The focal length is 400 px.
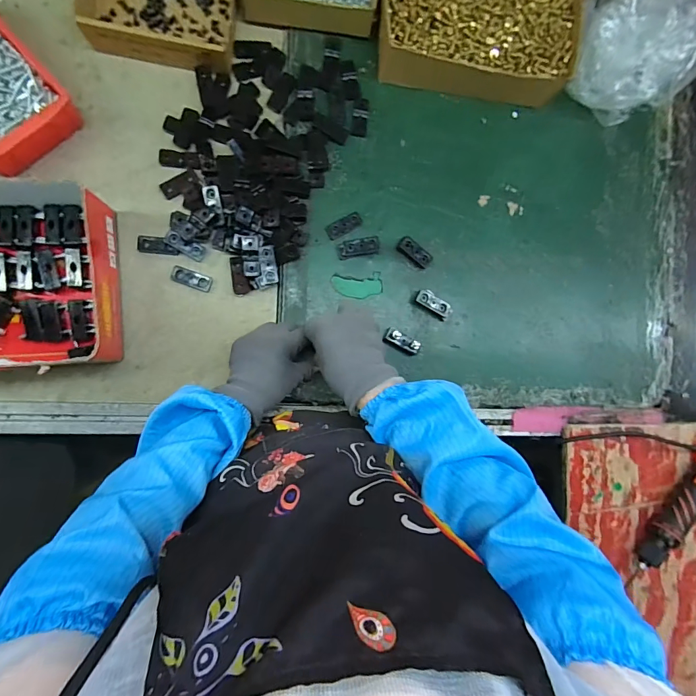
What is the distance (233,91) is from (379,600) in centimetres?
60.3

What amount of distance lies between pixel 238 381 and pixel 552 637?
14.22 inches

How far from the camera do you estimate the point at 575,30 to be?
54.1 centimetres

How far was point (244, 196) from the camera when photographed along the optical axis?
52.5cm

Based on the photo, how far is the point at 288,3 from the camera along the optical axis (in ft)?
1.756

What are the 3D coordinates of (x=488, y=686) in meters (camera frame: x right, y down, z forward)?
(0.062, 0.148, 0.176)

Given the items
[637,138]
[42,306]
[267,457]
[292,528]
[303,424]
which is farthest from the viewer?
[637,138]

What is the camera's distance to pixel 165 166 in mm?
530

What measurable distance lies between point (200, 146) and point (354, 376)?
0.382m

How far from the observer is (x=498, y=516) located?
12.89 inches

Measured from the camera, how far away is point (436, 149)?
0.578 m

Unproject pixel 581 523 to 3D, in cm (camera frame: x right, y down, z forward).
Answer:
(35.5, 26.7, 61.2)

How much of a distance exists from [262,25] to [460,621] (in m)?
0.698

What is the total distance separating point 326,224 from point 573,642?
1.612 feet

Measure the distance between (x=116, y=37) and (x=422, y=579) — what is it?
65.7 cm

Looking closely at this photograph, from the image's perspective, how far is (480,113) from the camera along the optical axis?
1.922ft

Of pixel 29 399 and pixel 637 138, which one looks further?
pixel 637 138

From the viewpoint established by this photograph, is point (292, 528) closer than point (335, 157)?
Yes

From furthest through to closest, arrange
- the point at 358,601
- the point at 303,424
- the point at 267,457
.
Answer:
the point at 303,424
the point at 267,457
the point at 358,601

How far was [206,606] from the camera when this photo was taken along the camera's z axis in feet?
0.645

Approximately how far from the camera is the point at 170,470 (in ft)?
1.190

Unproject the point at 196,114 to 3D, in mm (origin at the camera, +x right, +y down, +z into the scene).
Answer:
(-199, -308, 530)

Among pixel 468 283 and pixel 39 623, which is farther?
pixel 468 283
